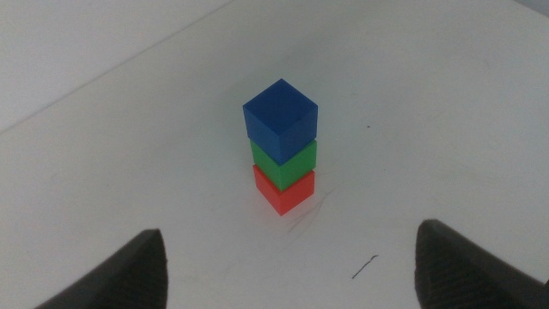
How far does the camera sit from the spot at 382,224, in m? Roughly 0.469 m
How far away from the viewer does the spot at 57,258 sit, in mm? Roughly 488 mm
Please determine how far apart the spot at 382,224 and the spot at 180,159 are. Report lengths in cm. Roughly 27.3 cm
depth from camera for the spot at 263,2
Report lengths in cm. Roughly 73.1 cm
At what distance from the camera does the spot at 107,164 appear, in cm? Roughly 56.1 cm
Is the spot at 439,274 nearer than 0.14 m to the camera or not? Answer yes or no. Yes
